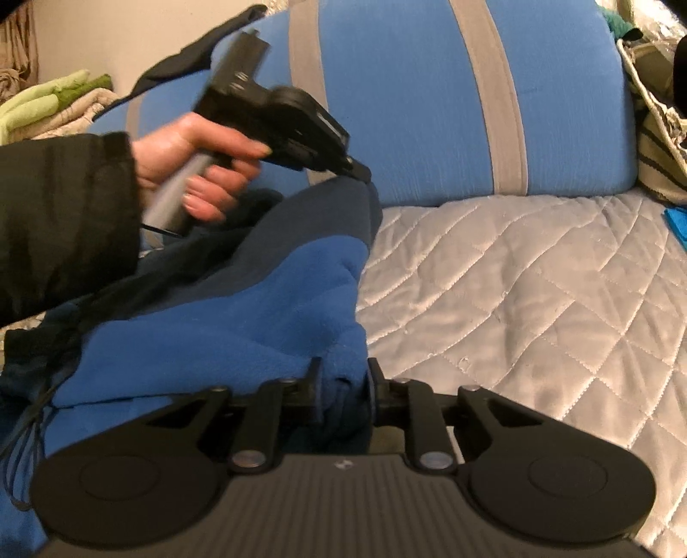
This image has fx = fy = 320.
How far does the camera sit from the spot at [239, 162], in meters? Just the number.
0.244
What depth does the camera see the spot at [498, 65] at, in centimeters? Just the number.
26.7
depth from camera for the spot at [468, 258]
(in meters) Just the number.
0.269
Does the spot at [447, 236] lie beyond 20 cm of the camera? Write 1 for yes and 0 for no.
1
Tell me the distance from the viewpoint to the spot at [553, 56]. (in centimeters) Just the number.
23.3
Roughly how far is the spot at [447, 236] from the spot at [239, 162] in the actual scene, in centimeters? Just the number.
20.4
